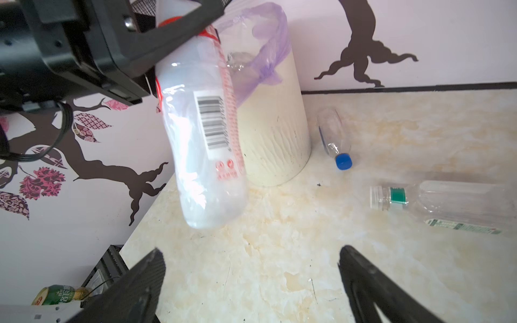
Right now, the blue-capped bottle @ (334, 138) is 15 in from the gripper tips.
The forward offset of the blue cap from the gripper's fingertips along the gripper's pointing direction is 11 in.
Relative to the jaws, the side-to-side position of the blue cap is 8 in to the right.
